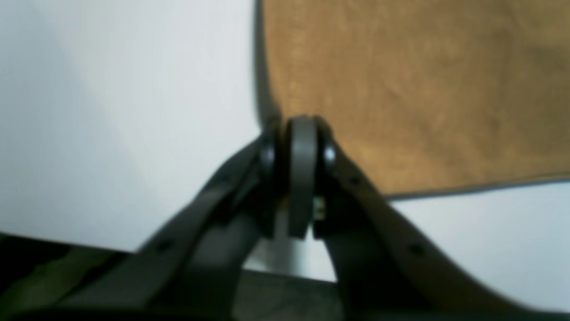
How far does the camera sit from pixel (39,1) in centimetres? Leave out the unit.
11.0
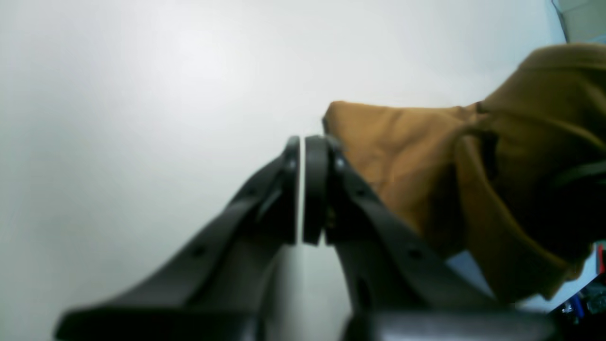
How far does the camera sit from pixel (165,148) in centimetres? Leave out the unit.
11.8
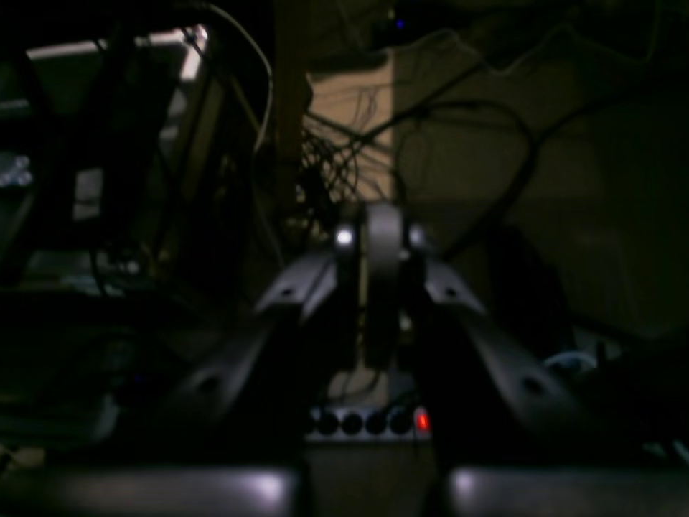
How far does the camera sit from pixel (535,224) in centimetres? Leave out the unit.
76.8
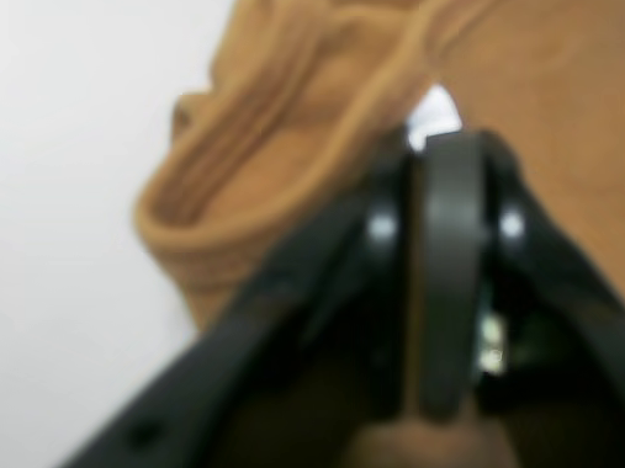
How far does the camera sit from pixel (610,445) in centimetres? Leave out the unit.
6.6
